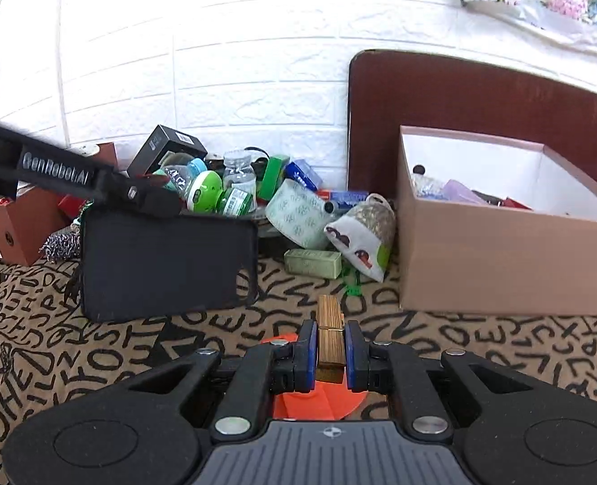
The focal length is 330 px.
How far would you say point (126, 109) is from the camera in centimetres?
57.6

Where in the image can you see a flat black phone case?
(166, 266)

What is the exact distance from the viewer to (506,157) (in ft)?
1.529

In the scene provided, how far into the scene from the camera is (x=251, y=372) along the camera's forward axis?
7.8 cm

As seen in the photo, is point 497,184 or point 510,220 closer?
point 510,220

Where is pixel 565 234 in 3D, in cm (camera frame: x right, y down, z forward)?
(23.1, -0.8, 22.5)

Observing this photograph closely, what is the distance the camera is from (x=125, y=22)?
48.8 centimetres

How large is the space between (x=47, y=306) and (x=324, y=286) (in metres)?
0.345

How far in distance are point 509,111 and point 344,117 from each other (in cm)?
27.8

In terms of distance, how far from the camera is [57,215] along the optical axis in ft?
1.451

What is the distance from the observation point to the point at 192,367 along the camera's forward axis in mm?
82

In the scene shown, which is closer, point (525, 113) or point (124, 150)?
point (525, 113)

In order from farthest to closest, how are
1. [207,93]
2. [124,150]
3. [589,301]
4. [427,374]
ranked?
[124,150] → [207,93] → [589,301] → [427,374]

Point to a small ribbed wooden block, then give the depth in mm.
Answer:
[330, 325], 129 mm

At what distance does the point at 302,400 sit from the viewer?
0.731ft

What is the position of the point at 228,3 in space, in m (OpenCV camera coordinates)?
(-0.129, -0.403, 0.455)

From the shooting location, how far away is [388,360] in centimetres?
8.7

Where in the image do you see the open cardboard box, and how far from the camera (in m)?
[516, 266], 0.254 m

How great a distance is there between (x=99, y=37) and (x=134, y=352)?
0.631 metres

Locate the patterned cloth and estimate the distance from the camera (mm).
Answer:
(525,361), 231 mm

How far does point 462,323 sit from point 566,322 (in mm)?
124
